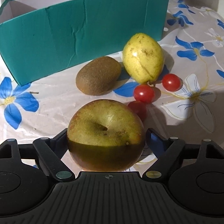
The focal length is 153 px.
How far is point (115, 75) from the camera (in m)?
0.196
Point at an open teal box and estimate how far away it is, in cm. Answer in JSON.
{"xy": [77, 41], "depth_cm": 20.6}
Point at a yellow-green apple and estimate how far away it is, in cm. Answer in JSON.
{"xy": [106, 132], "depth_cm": 10.8}
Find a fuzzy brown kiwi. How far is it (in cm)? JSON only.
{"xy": [98, 78], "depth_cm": 18.4}
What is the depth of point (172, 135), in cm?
16.8
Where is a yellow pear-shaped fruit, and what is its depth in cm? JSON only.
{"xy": [143, 57], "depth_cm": 18.3}
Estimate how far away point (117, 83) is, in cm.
21.3
